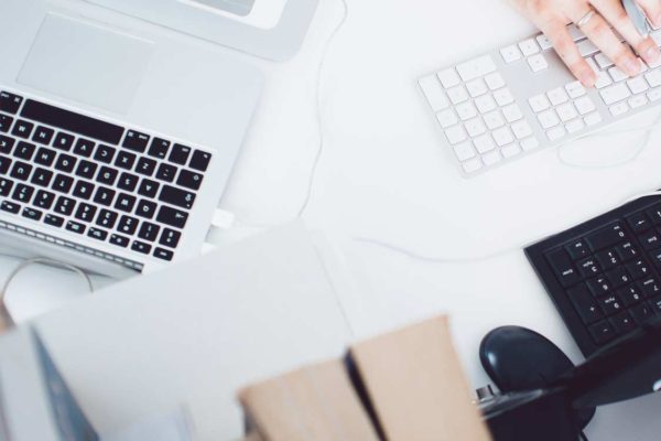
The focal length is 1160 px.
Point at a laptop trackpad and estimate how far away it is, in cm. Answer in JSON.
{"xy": [86, 63], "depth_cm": 104.5}
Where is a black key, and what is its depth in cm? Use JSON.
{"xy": [72, 121], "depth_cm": 101.9}
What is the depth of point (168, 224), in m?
1.01
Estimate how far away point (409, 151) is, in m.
1.12
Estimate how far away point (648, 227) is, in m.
1.11
